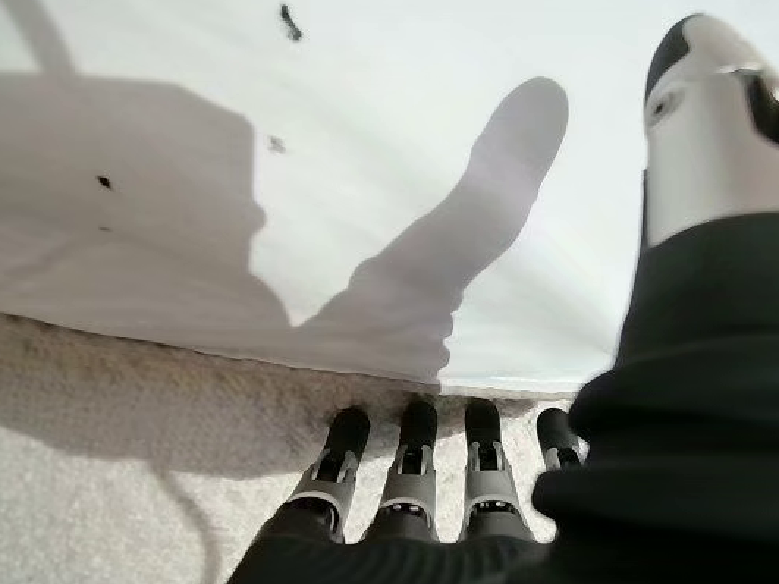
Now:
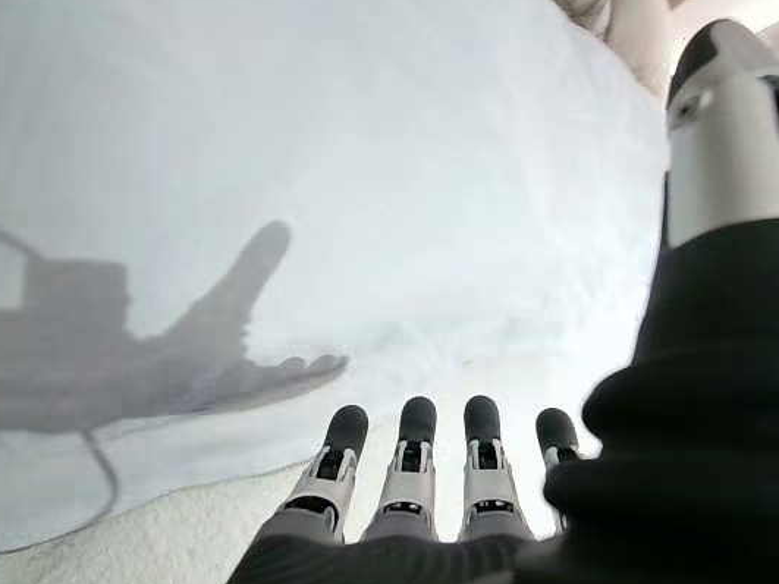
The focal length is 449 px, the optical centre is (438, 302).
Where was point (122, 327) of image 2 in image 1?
out of view
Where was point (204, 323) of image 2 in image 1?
out of view
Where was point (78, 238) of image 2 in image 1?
out of view
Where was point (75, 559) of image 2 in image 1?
out of view
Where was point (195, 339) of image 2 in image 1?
out of view
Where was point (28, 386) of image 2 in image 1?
out of view
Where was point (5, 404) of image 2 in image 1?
out of view
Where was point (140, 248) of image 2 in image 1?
out of view
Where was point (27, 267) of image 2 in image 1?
out of view
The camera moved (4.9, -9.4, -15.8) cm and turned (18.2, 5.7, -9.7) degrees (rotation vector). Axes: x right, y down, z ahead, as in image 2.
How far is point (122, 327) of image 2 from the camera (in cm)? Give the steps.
In image 1: out of view, so can't triangulate
Depth by eye ≈ 21.6 cm
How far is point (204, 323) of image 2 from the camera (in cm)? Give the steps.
In image 1: out of view, so can't triangulate
Depth by eye ≈ 22.6 cm
